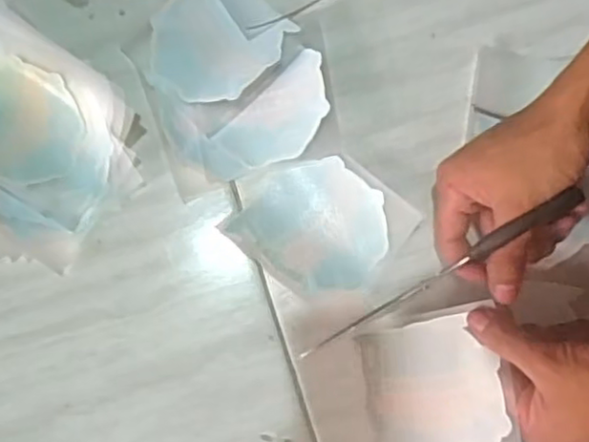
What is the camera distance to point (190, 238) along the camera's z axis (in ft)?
1.495

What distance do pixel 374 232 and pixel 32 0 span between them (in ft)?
1.004

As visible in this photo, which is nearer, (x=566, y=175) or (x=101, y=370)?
(x=566, y=175)

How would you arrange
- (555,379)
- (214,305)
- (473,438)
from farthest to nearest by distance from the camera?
(214,305)
(473,438)
(555,379)

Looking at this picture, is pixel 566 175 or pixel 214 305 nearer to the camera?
pixel 566 175

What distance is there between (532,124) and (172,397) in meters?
0.287

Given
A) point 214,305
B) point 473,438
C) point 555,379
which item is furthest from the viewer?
point 214,305

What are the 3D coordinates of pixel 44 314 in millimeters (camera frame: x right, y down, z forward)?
(-173, 65, 446)

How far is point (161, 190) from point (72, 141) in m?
0.072

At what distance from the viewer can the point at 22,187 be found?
1.476 ft

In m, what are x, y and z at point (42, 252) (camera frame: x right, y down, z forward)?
(-0.176, 0.022, 0.450)

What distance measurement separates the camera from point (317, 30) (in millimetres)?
483

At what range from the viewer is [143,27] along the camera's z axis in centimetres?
47.9

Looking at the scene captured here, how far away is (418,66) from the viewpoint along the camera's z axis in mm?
484

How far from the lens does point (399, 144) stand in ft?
1.545

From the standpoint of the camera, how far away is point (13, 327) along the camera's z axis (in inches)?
17.51

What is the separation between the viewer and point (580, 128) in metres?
0.372

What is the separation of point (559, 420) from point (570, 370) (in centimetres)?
2.8

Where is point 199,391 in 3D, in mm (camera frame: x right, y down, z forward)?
(-65, 115, 442)

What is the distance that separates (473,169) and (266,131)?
0.148m

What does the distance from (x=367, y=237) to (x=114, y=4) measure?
256mm

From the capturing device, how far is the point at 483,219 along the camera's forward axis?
16.97 inches

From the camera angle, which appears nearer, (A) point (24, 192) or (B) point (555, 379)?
(B) point (555, 379)
